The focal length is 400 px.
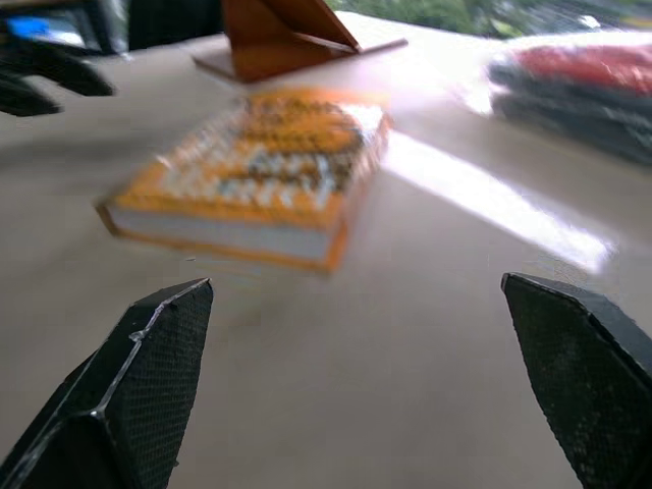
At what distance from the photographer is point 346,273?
0.21 meters

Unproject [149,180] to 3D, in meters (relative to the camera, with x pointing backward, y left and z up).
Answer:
(-0.248, 0.107, 0.039)

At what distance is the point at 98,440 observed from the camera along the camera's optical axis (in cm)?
5.7

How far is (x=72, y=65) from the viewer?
0.32 metres

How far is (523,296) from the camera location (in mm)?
94

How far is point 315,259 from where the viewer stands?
216mm

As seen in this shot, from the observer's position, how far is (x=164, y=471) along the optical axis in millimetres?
70

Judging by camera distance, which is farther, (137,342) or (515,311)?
(515,311)

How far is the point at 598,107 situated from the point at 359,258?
0.24 meters

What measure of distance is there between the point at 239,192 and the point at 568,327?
18.8cm

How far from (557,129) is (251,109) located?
26.1 centimetres

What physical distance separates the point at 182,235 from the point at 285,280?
0.226 ft

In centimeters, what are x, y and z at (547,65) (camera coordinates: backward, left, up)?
(-33.6, -19.4, 15.1)

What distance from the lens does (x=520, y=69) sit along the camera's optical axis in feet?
1.16

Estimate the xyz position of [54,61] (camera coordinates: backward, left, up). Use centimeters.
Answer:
(-31.3, 21.1, 14.4)

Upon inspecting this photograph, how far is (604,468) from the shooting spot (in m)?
0.07

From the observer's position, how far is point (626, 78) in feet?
0.95

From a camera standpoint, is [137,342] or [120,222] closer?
[137,342]

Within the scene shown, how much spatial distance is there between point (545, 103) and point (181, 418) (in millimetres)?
376

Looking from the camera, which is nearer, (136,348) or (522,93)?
(136,348)

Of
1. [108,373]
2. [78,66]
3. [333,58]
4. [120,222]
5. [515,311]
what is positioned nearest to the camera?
[108,373]

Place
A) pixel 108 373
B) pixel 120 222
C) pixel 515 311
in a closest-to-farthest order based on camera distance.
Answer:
pixel 108 373, pixel 515 311, pixel 120 222

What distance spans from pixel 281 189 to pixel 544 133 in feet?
0.85
